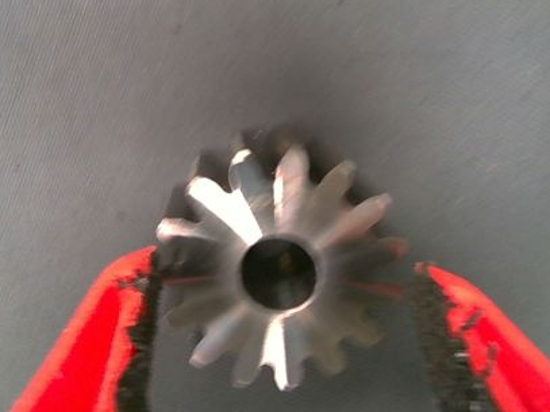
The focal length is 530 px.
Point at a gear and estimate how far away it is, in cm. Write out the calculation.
Position in the image: (270, 270)
Edge pixels: (274, 171), (298, 383)
Size in pixels = sqrt((298 - 274)^2 + (383 - 171)^2) = 213 px
Real size ≈ 3.8 cm
Distance = focal length * real size / size in pixels = 530 * 3.8 / 213 = 9.5 cm
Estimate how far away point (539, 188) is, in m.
0.14
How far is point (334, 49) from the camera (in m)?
0.13
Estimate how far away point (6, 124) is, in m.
0.13
